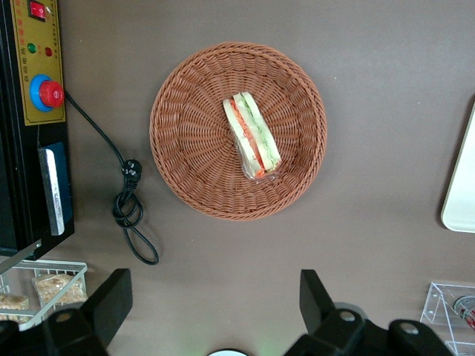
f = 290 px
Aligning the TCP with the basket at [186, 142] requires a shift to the left.
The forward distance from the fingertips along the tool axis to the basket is 38 cm.
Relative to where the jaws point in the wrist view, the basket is 6 cm up.
